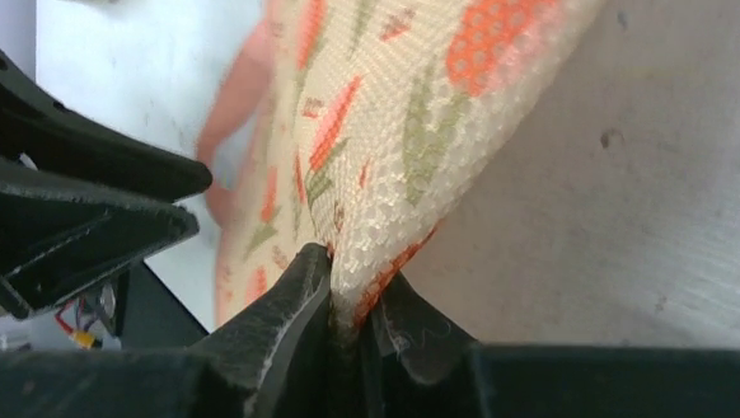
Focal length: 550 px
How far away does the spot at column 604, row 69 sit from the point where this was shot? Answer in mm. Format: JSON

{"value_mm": 151}

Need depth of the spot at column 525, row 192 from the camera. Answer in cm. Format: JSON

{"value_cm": 17.2}

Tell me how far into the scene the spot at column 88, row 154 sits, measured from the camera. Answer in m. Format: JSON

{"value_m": 0.258}

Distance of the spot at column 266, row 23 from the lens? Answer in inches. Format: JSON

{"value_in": 10.5}

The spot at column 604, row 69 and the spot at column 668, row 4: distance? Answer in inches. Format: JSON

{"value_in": 0.8}

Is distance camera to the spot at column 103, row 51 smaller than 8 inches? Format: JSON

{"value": false}

